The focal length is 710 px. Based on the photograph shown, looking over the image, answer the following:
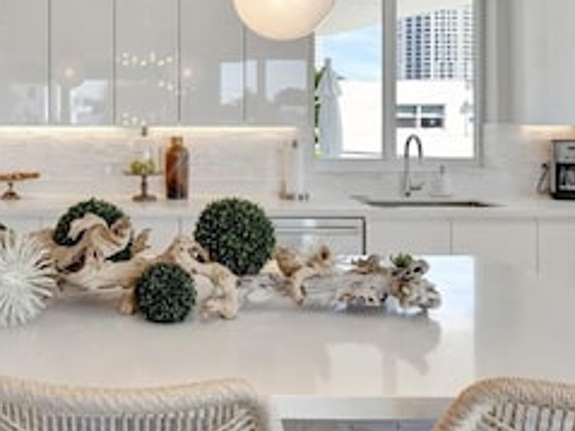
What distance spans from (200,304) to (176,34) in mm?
2600

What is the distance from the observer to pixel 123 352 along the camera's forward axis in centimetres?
139

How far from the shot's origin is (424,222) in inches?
162

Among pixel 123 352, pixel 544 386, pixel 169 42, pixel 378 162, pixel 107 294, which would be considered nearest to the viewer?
pixel 544 386

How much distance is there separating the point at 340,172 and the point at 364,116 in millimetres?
396

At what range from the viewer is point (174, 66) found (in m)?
4.02

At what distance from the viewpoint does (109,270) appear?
1.63 metres

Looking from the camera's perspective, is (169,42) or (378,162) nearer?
(169,42)

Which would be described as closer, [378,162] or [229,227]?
[229,227]

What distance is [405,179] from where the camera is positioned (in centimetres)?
468

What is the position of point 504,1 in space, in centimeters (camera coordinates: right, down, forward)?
(127, -133, 465)

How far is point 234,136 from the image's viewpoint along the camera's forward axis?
4439 millimetres

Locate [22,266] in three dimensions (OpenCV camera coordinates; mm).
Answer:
(-583, 115, 1504)

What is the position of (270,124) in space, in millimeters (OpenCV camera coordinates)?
(-118, -541, 4218)

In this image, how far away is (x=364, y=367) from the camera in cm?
140

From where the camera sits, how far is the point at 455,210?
415 centimetres

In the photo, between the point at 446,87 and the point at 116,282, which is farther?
the point at 446,87

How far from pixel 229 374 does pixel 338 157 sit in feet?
11.5

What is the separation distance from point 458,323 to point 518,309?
0.78ft

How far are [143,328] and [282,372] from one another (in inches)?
15.0

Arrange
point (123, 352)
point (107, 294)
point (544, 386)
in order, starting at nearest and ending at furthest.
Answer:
point (544, 386) → point (123, 352) → point (107, 294)

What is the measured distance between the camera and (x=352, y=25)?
4.66m

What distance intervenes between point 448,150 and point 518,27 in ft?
2.75
